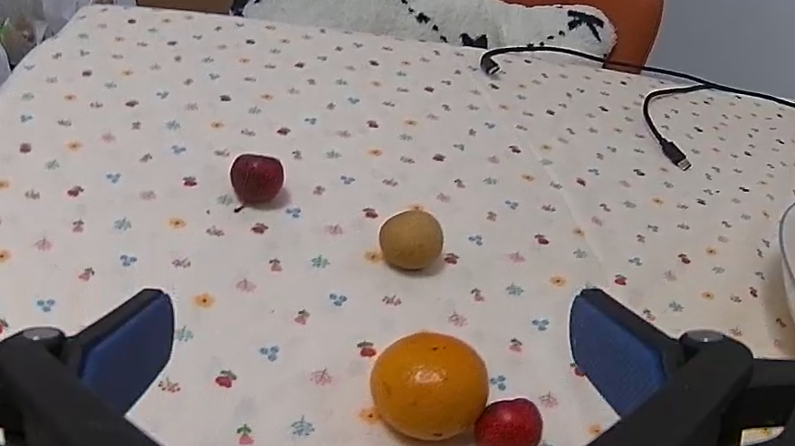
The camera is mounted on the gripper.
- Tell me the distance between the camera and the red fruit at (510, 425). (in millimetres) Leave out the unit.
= 205
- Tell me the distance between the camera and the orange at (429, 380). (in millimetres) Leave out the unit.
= 205
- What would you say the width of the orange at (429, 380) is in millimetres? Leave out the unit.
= 39
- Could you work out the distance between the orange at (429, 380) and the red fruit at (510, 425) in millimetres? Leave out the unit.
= 33
